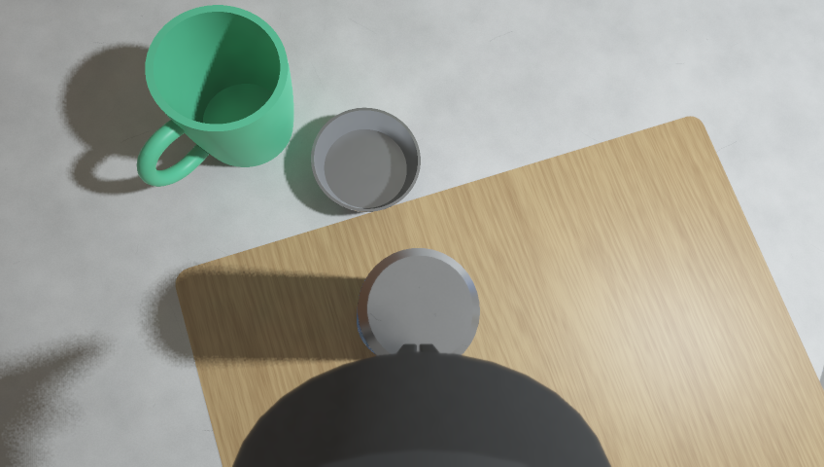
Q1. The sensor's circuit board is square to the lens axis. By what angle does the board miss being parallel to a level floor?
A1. Approx. 13 deg

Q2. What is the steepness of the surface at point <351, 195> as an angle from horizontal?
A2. Approx. 0 deg

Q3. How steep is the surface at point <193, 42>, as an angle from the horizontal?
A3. Approx. 88 deg

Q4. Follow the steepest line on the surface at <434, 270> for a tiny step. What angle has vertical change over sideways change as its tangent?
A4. Approx. 0 deg

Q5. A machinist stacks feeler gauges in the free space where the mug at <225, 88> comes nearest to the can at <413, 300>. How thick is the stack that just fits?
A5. Approx. 10.8 centimetres

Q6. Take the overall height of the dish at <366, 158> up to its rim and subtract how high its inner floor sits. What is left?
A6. Approx. 2.0 centimetres

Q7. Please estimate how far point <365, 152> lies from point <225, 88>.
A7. Approx. 10.9 centimetres

